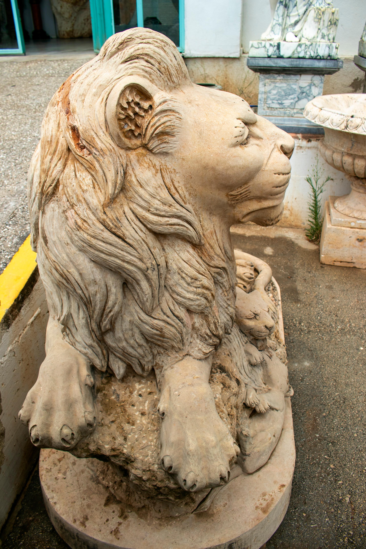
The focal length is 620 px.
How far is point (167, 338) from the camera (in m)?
1.658
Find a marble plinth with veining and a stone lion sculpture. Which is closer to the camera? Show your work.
Marble plinth with veining: pixel (293, 50), depth ≈ 332.0 cm
Stone lion sculpture: pixel (155, 275), depth ≈ 158.5 cm
Depths: 158.5 < 332.0
Closer to the camera: stone lion sculpture
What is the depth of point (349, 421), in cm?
236.4
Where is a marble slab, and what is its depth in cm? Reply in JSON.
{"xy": [293, 65], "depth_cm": 334.1}
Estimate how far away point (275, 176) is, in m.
1.635
